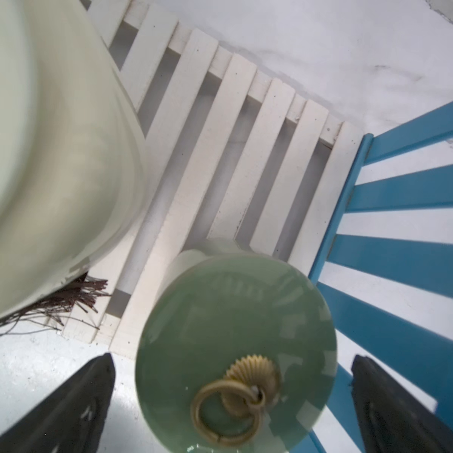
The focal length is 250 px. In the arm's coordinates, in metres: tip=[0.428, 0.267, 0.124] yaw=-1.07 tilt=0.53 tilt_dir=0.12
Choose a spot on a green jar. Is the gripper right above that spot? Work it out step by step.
Green jar: at (238, 305)
Where the gripper would land: (234, 372)
Gap right in the image ≈ -0.001 m
Gap up in the image ≈ 0.026 m
Image right, in the arm's axes = (cos(yaw), sin(yaw)) = (cos(-1.07), sin(-1.07)) = (0.480, -0.877)
Image up, in the arm's axes = (-sin(yaw), cos(yaw)) = (0.877, 0.480)
Move = gap right · image right + gap up · image up = -0.001 · (0.480, -0.877) + 0.026 · (0.877, 0.480) = (0.022, 0.013) m
Target = tip + move = (0.428, 0.267) + (0.022, 0.013) = (0.450, 0.280) m
Distance to move = √(0.022² + 0.013²) = 0.026 m
Lined up (within 0.02 m)? 0.026 ≥ 0.02, so no
